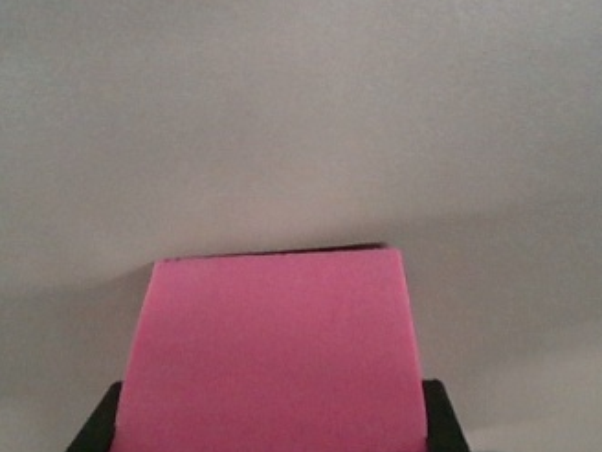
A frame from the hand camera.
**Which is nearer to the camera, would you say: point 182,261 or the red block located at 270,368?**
red block located at 270,368

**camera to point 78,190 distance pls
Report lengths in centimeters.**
16.3

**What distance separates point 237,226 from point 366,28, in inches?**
2.2

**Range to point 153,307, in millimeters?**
159

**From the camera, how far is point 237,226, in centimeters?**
17.2

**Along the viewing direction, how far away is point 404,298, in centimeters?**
15.8

